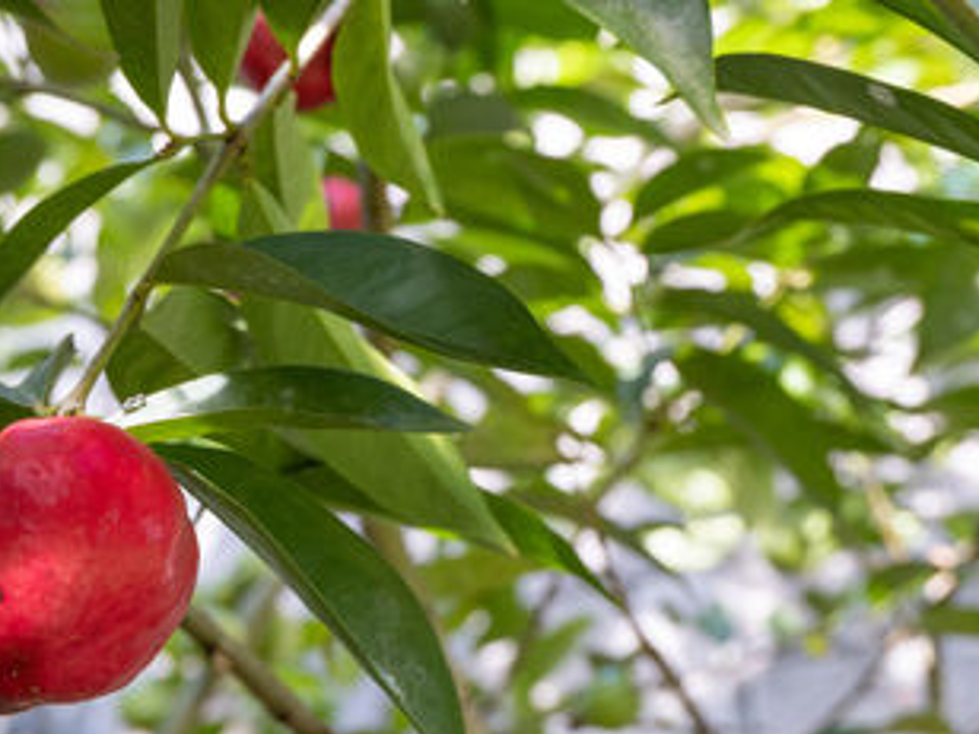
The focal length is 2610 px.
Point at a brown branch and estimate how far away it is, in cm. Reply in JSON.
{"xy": [675, 687], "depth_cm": 81.2}
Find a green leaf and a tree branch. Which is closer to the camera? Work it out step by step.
Green leaf: at (383, 293), depth ~ 47.0 cm
Tree branch: at (303, 732), depth ~ 71.0 cm
Comparison: 47.0 < 71.0
Answer: green leaf
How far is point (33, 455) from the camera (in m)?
0.473
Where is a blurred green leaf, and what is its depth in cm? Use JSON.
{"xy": [338, 592], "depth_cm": 48.3}
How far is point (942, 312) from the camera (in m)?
0.720
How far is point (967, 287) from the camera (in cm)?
72.0
